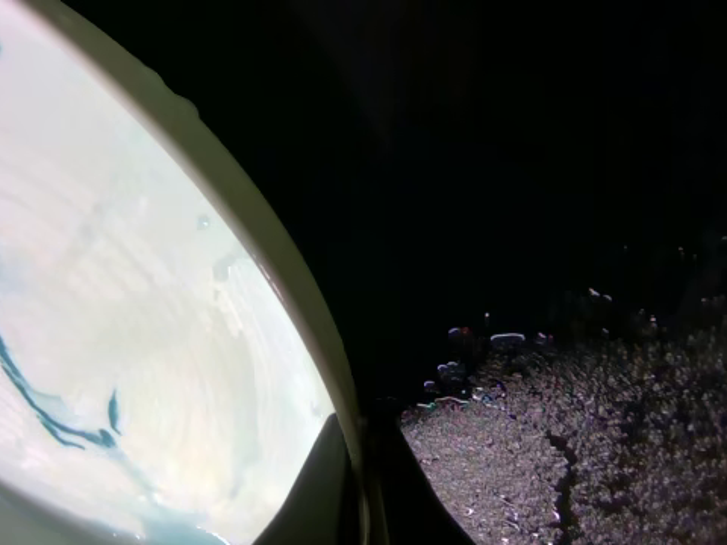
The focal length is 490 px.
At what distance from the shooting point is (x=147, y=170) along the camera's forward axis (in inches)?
3.68

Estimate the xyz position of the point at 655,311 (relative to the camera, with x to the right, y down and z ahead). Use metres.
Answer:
(0.046, 0.006, 0.078)

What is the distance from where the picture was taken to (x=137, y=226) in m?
0.101

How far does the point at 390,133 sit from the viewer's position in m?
0.076

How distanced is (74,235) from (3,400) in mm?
78

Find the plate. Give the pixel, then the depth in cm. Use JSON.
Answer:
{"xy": [64, 303], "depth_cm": 12.0}

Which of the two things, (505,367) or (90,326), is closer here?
(505,367)

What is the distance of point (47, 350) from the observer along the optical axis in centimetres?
13.0

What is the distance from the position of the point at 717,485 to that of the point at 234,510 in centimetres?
11.7

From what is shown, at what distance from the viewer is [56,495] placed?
6.45 inches

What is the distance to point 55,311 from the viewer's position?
0.122m

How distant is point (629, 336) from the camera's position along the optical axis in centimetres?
8.2

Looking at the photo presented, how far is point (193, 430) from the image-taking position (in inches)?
5.06

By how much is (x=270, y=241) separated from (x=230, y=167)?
0.051ft

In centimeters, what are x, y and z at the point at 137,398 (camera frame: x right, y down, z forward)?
(-6.1, 3.4, 12.9)

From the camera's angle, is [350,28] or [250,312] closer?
[350,28]

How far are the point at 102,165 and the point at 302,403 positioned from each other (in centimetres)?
6.6

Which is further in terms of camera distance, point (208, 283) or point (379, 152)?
point (208, 283)

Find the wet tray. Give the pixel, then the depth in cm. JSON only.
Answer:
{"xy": [594, 227], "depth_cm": 7.5}
